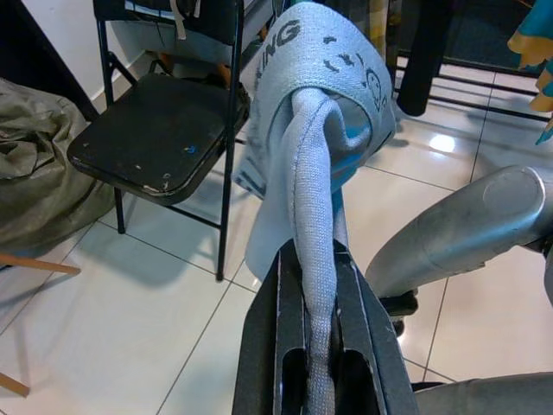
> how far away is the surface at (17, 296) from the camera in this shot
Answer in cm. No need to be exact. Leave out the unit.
102
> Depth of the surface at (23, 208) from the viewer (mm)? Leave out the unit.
972
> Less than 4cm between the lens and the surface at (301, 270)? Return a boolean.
false
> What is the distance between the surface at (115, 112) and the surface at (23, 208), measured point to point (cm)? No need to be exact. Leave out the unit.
38
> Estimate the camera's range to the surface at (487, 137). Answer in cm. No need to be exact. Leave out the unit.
128
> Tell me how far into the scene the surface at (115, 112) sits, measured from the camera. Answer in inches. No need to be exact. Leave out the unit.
36
